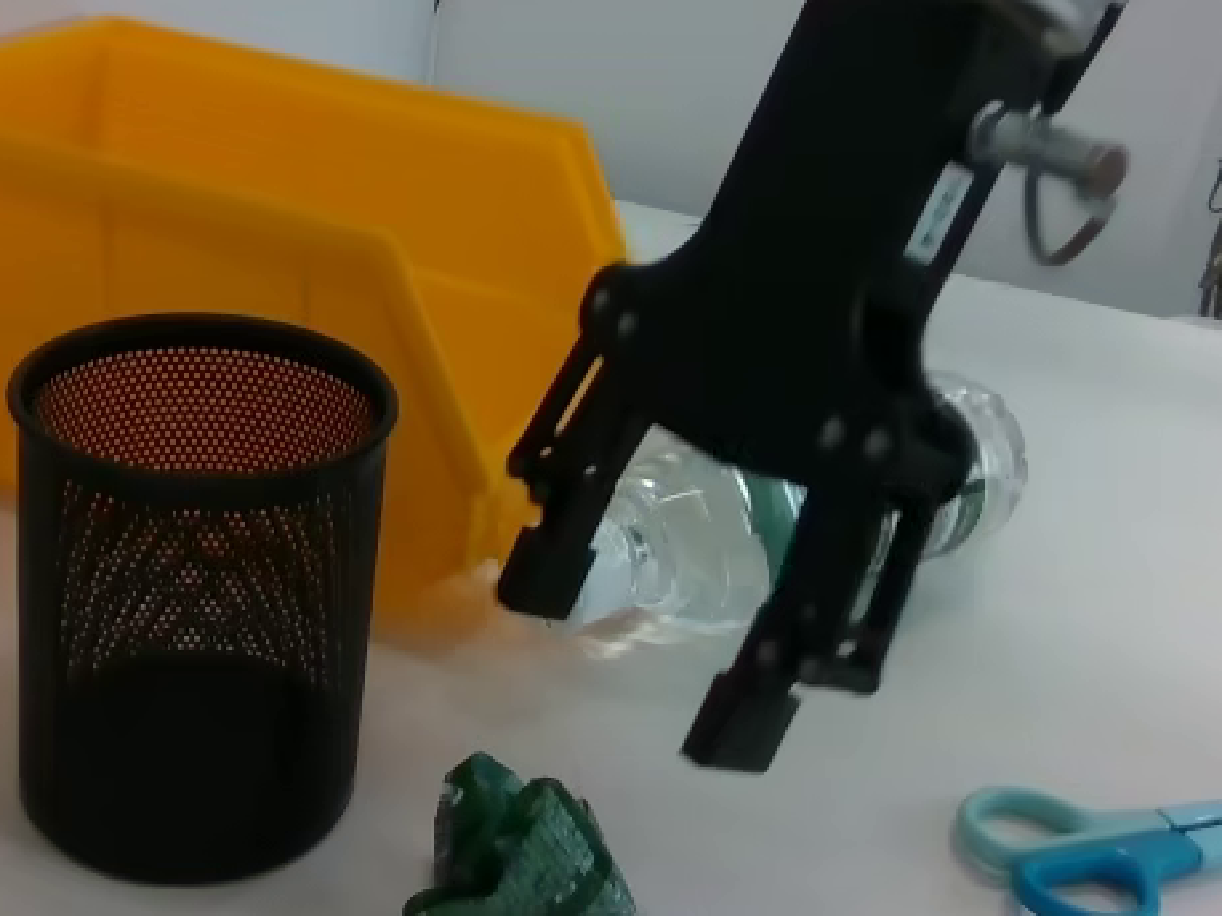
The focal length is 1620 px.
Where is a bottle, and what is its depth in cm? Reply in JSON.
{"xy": [690, 547], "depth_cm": 45.0}
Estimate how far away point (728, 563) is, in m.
0.454
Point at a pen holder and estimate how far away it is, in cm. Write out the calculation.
Pixel: (198, 448)
Endpoints: (202, 315), (202, 882)
Size in pixels = 882 − 315 = 567 px
Real size ≈ 12.9 cm
Distance = focal length × real size / size in pixels = 1620 × 12.9 / 567 = 36.9 cm
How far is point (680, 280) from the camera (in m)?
0.305
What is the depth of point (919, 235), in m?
0.289
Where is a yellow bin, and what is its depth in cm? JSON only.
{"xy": [91, 169], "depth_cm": 42.8}
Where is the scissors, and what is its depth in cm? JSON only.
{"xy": [1127, 853], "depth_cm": 39.5}
